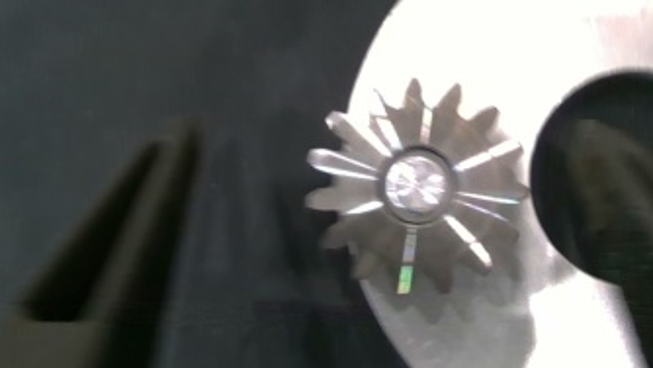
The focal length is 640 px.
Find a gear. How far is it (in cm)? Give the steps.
Location: (427, 192)
Endpoints: (334, 224), (521, 149)
Size in pixels = √((521 − 334)² + (224 − 149)²) = 201 px
True size ≈ 4.2 cm
Distance = focal length × true size / size in pixels = 640 × 4.2 / 201 = 13.4 cm
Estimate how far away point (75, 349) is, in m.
0.073
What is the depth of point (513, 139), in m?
0.140
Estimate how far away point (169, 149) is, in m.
0.111
